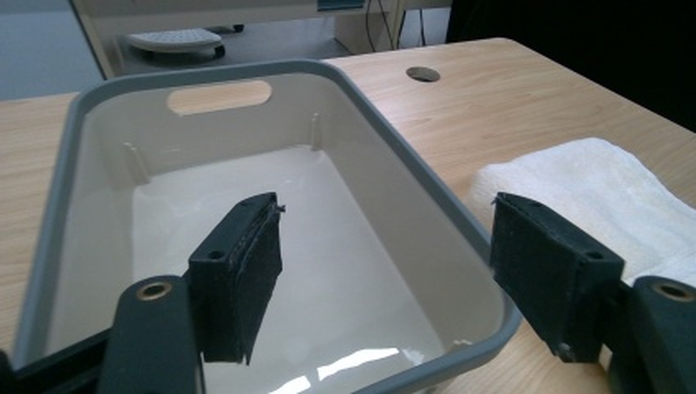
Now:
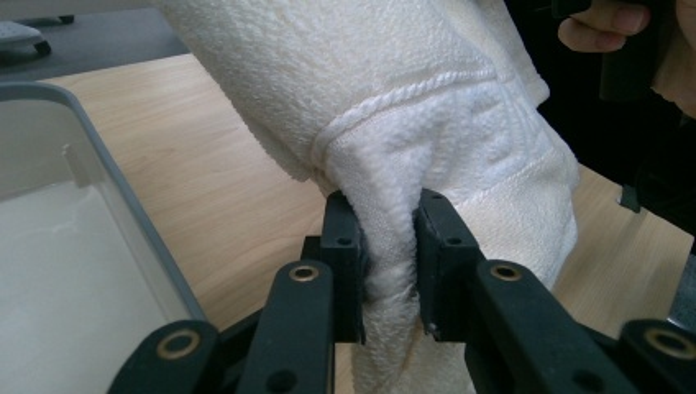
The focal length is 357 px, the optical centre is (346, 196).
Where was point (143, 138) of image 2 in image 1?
hidden
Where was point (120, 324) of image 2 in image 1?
[361, 263]
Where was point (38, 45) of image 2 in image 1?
[217, 48]
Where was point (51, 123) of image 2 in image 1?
[314, 94]
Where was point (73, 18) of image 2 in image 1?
[242, 28]
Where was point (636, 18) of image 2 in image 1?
out of view
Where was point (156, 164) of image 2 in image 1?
hidden
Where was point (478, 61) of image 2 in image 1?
out of view
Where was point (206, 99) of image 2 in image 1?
[398, 92]
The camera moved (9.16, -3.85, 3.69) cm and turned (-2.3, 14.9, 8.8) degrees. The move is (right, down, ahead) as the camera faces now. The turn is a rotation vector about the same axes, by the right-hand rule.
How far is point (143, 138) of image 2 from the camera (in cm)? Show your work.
Match in image 1: hidden, so can't triangulate
Estimated depth: about 35.4 cm
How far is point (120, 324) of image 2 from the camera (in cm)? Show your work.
Match in image 1: (361, 263)
Lens distortion: small
Corrected for the turn = (361, 263) rotated by (2.3, -14.9, -8.8) degrees = (277, 254)
Shift in x = 277 - 120 = 157 px
Pixels from centre = 277 - 346 = -69 px
Depth = (focal length * move right - pixels from centre * move ahead) / shift = (357 * 9.16 - (-69) * 3.69) / 157 = (3270.12 - (-254.61)) / 157 = 3524.73 / 157 = 22.5 cm
